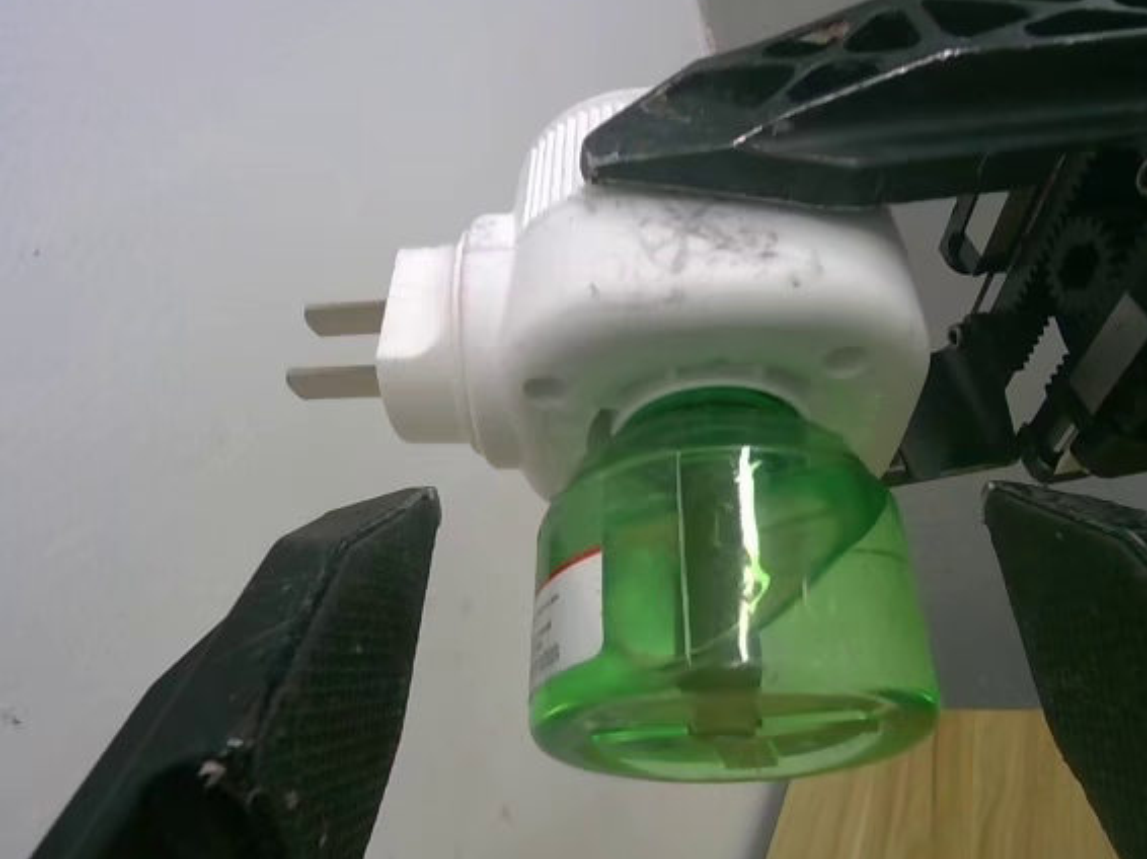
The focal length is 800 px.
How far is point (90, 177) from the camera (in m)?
0.206
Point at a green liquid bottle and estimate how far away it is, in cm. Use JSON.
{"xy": [726, 635], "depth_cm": 7.7}
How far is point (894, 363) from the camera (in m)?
0.091
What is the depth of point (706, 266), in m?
0.083
